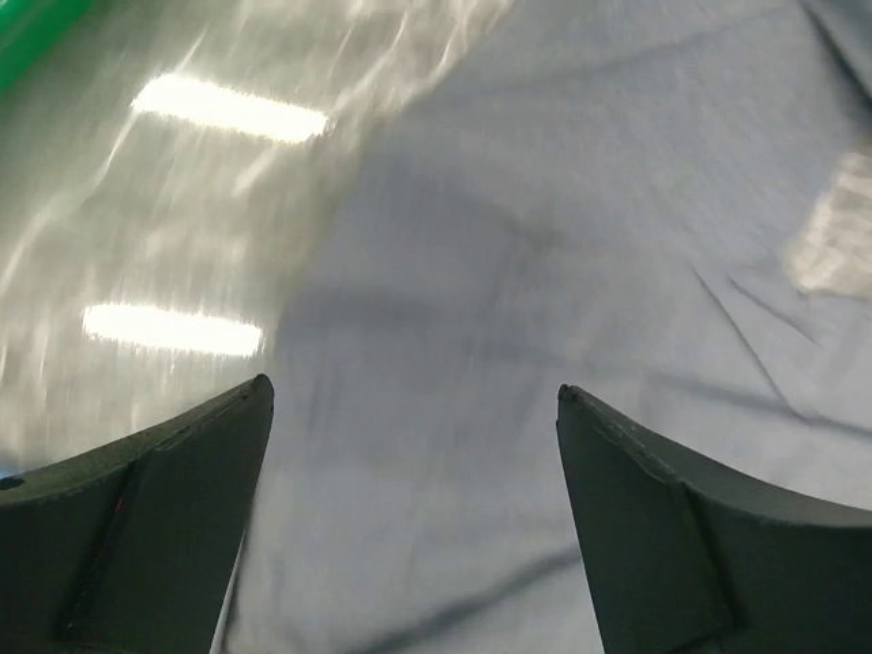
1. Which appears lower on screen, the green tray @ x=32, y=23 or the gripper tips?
the gripper tips
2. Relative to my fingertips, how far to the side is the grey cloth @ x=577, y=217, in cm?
right 7.1 centimetres
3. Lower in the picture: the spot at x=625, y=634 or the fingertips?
the spot at x=625, y=634
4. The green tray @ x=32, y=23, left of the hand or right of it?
left
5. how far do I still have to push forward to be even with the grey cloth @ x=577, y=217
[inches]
4.6 inches
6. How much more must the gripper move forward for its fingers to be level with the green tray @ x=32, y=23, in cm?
9.6 centimetres
